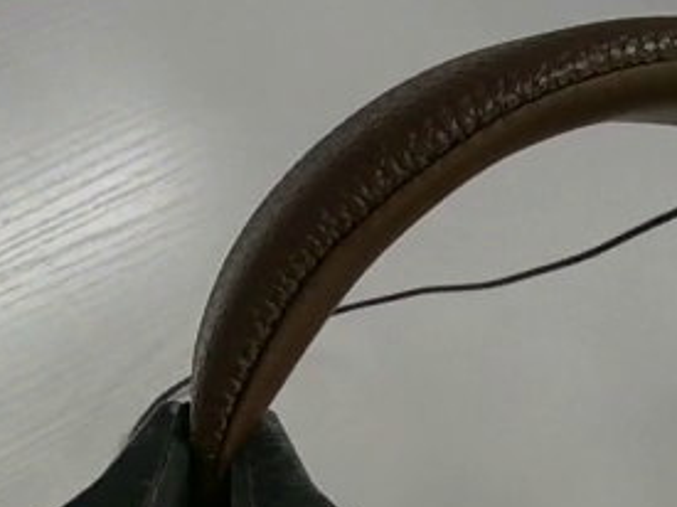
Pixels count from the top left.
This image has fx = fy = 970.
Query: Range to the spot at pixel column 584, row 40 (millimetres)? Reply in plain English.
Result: Roughly 129 mm from the viewpoint.
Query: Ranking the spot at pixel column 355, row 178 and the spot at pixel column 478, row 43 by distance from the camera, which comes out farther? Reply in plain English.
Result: The spot at pixel column 478, row 43, by depth.
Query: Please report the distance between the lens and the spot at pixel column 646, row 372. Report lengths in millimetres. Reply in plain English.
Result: Estimated at 503 mm.
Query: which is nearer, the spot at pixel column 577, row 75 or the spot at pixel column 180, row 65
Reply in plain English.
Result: The spot at pixel column 577, row 75 sits closer.
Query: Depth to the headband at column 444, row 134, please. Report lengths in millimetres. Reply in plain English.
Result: It's 123 mm away.
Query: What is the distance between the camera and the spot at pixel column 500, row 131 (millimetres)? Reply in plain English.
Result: I'd estimate 124 mm.
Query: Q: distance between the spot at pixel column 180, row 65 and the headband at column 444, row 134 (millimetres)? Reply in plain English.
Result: It's about 310 mm.
